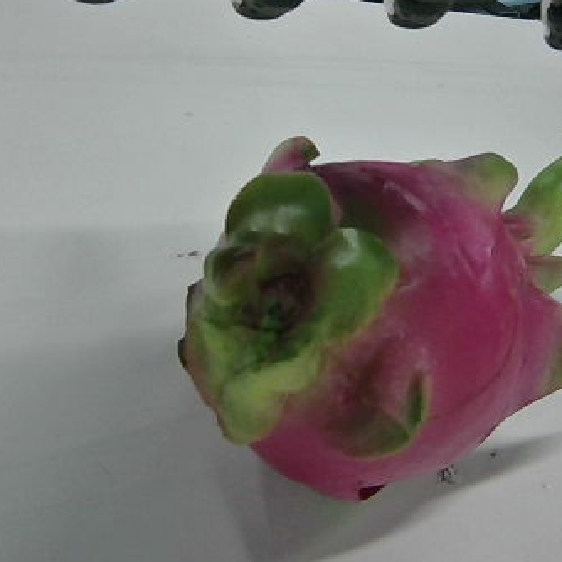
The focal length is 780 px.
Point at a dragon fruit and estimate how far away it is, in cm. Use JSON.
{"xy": [377, 320], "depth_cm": 19.1}
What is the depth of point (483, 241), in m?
0.220
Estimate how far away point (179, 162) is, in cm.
39.4
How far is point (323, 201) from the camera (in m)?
0.207
